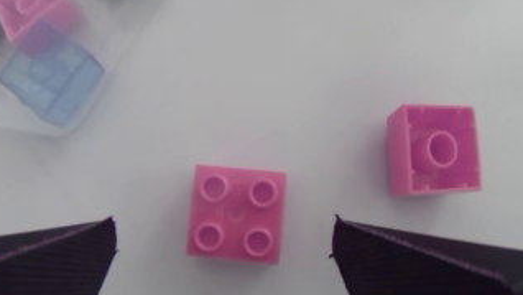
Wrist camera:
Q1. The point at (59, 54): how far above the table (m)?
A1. 0.021m

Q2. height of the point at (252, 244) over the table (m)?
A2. 0.018m

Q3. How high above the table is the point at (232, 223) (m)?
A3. 0.019m

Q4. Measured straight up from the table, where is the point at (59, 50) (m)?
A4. 0.021m

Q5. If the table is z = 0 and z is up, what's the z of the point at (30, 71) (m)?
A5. 0.026m

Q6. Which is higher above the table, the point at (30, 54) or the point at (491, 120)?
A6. the point at (30, 54)

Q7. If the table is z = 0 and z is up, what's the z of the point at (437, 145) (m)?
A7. 0.018m

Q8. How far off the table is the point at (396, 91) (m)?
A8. 0.000m

